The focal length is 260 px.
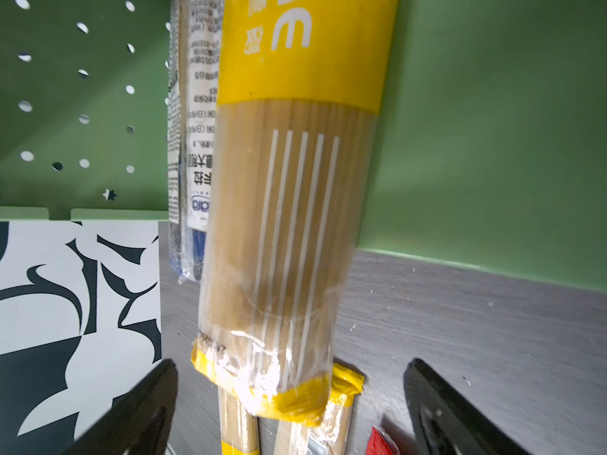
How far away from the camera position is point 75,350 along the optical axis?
572 mm

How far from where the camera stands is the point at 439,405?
0.076 m

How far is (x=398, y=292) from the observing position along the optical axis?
0.738 feet

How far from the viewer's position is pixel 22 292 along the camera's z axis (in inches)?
20.00

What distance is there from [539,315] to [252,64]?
0.211 m

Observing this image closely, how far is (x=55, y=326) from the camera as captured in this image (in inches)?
21.55

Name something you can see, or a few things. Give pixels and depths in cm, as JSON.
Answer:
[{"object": "yellow pack", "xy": [291, 196], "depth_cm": 8.9}]

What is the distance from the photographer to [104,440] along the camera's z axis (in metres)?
0.058

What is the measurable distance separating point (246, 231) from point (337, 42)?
67 mm

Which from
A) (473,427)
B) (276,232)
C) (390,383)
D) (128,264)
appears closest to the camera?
(473,427)

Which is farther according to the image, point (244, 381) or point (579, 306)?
point (579, 306)

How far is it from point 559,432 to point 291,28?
250mm

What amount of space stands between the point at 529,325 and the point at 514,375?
0.110ft

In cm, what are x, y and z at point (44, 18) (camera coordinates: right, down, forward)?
(-28.8, -21.9, 27.3)

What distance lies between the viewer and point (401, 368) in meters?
0.224

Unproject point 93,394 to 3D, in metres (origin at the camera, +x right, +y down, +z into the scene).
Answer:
(-0.512, 0.381, 0.596)

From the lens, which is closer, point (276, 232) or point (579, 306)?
point (276, 232)

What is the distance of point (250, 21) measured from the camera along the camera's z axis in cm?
9.2
